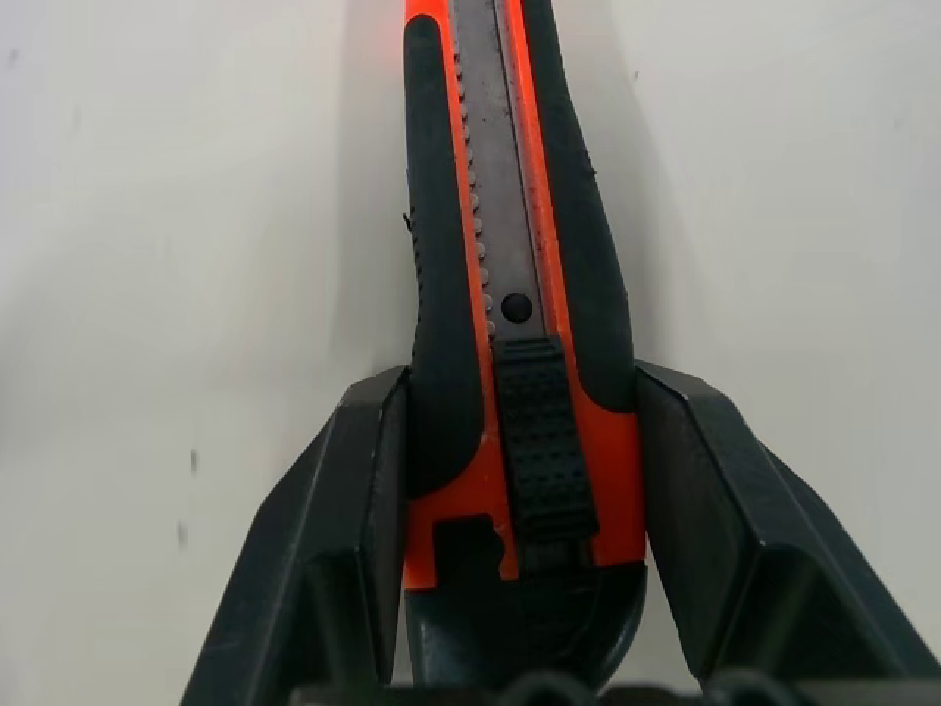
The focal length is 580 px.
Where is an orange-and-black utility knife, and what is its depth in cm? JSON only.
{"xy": [524, 544], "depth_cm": 8.3}
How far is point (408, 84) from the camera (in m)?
0.11
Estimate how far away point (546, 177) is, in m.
0.10
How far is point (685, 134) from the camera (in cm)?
11.6
